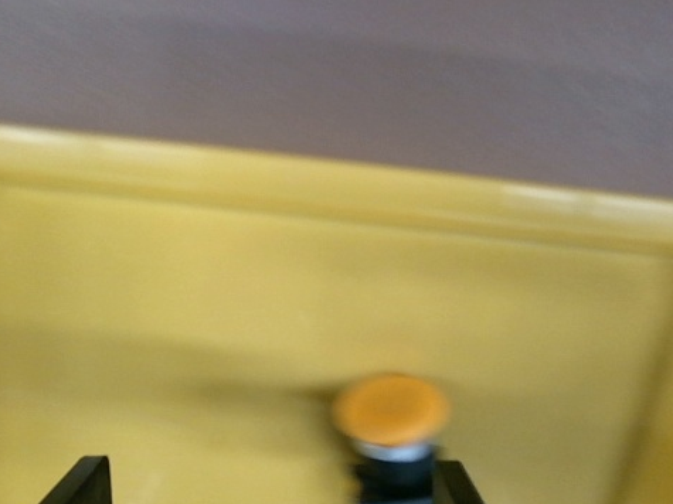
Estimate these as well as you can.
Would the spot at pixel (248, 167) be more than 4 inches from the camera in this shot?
Yep.

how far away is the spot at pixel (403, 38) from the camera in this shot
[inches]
7.7 inches.

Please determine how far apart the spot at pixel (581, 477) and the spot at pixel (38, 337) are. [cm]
23.7 centimetres.

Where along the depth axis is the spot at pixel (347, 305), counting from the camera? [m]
0.216 metres.

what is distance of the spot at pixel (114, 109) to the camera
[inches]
7.7 inches.

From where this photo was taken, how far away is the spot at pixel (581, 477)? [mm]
239 millimetres.

